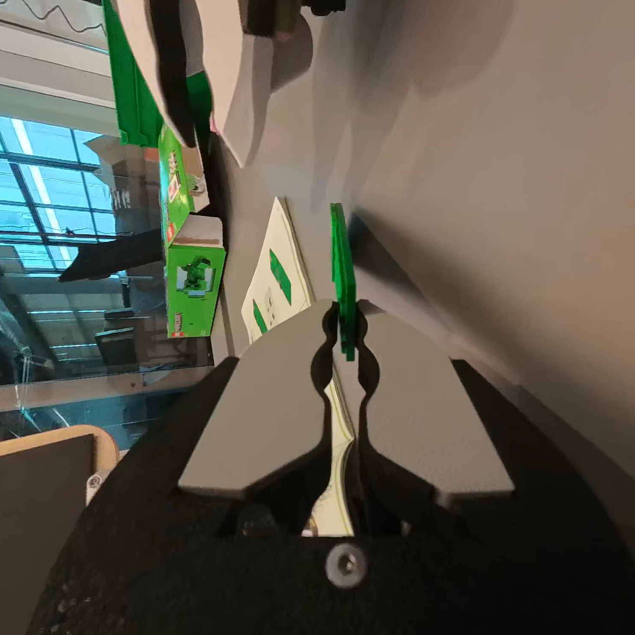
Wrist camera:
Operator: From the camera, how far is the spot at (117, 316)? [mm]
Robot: 4800mm.
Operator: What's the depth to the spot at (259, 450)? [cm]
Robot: 7.1cm.
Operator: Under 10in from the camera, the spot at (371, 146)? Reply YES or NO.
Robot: YES.
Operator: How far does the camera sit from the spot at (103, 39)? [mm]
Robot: 3525mm.
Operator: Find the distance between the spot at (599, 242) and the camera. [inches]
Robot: 3.2in.
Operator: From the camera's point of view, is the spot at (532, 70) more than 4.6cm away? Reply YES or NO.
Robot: YES.
